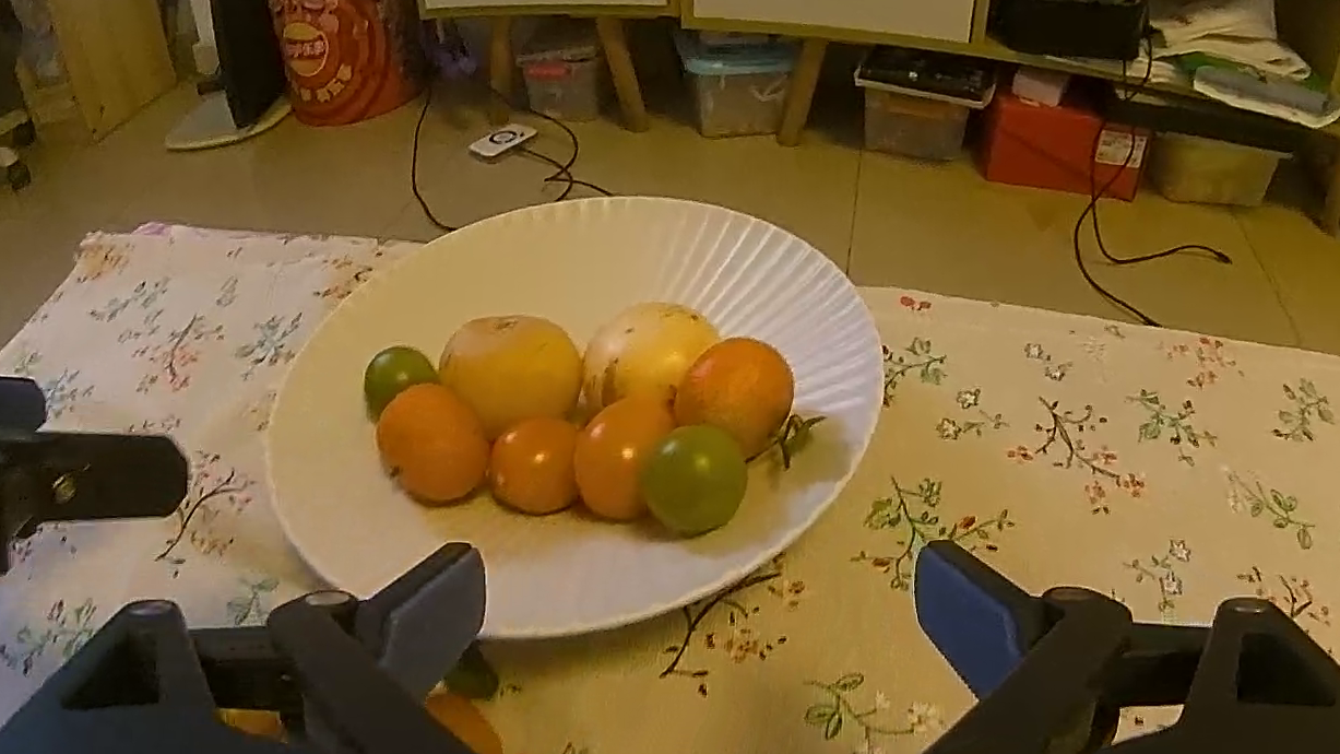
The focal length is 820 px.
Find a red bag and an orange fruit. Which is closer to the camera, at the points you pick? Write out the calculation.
Red bag: pixel (345, 24), depth ≈ 113.2 cm
Orange fruit: pixel (430, 434), depth ≈ 23.9 cm
Comparison: 23.9 < 113.2
Closer: orange fruit
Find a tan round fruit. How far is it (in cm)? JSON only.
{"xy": [516, 365], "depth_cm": 26.4}
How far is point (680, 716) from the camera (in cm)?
21.5
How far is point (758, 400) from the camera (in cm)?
23.4
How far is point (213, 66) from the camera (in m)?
1.458
